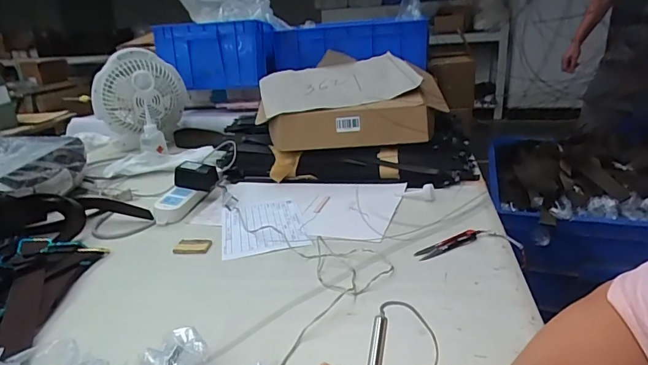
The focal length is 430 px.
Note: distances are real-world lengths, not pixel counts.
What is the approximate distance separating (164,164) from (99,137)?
1.481 ft

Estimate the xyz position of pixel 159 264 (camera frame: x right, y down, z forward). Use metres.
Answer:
(-0.254, 0.126, 0.658)

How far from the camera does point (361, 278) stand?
566 millimetres

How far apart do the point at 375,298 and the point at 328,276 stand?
8.3 centimetres

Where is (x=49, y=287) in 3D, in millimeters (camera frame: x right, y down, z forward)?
(-371, 141, 579)

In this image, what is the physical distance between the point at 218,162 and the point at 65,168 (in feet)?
1.07

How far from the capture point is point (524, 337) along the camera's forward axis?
1.446 feet

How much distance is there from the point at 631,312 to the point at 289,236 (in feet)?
1.57

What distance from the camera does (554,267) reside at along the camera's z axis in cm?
122.3

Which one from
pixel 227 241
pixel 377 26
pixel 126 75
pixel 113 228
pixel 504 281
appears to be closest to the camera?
pixel 504 281

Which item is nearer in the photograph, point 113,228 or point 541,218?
point 113,228

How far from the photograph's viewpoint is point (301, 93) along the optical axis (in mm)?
1059

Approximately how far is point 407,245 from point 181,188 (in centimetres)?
47.9

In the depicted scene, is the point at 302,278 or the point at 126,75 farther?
the point at 126,75

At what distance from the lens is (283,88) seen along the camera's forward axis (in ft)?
3.65

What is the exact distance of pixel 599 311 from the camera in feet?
1.20

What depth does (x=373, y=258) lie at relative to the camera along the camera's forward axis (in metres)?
0.61

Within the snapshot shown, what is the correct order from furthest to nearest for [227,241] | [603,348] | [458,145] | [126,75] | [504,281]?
1. [126,75]
2. [458,145]
3. [227,241]
4. [504,281]
5. [603,348]

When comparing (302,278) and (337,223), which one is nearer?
(302,278)

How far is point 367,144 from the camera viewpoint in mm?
955

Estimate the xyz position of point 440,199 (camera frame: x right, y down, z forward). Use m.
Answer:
(0.222, 0.032, 0.816)

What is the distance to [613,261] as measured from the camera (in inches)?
47.35

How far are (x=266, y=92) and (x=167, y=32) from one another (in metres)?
0.53
